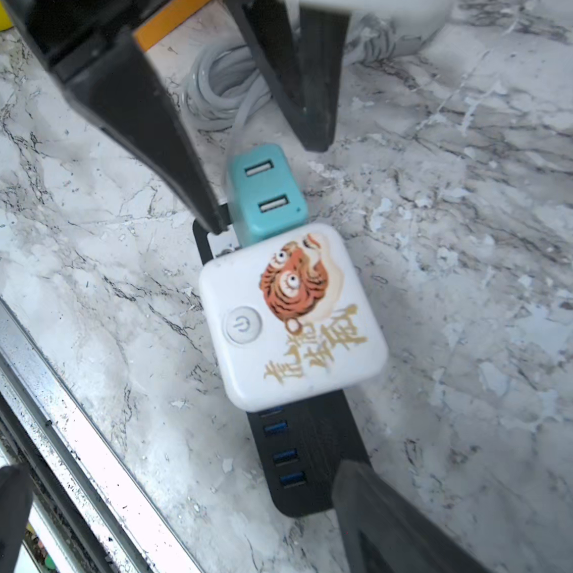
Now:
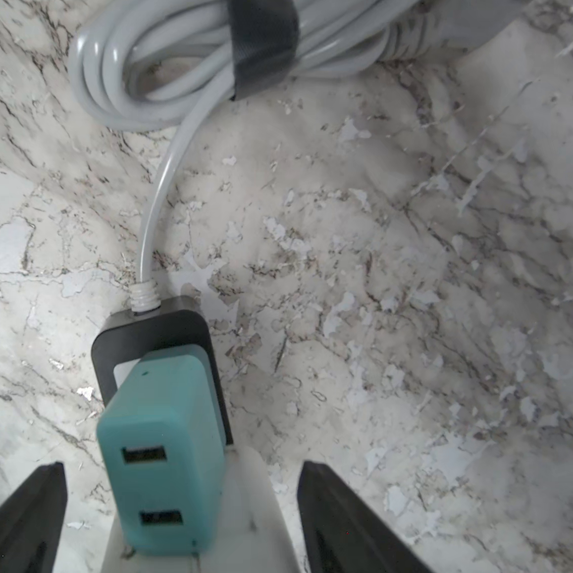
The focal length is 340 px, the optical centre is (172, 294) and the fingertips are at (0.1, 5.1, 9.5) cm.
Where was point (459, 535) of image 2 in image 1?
out of view
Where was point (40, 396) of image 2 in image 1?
[154, 296]
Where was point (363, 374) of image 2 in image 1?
[417, 258]
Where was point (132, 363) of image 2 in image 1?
[218, 231]
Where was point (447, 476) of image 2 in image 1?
[547, 350]
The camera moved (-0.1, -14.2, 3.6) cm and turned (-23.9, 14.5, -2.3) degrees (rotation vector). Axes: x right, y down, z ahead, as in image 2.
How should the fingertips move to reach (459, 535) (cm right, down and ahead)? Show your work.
In image 1: out of view, so can't triangulate
Estimated depth ~ 18.8 cm
Right of the camera ~ 15.9 cm
Down from the camera ~ 12.5 cm
Offset = (right, down, depth) - fingertips = (15.9, 12.5, 18.8) - (0.1, 5.1, 9.5) = (15.8, 7.4, 9.3) cm
Between the fingers? no
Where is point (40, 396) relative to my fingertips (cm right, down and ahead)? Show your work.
In image 1: (154, 296)
Lens distortion: small
Without the rotation = (154, 296) rotated by (23.9, -14.5, 2.3) degrees = (60, 138)
Shift in y = 138 - 396 = -258 px
Pixels from centre = 138 - 294 = -156 px
Depth = (focal length * move down - pixels from centre * move ahead) / shift = (340 * (-14.2) - (-156) * 3.6) / (-258) = (-4828 - (-561.6)) / (-258) = -4266.4 / (-258) = 16.5 cm
Right of the camera ~ -6.5 cm
Down from the camera ~ 4.6 cm
Offset = (right, down, depth) - fingertips = (-6.5, 4.6, 16.5) - (0.1, 5.1, 9.5) = (-6.6, -0.5, 7.0) cm
Between the fingers? no
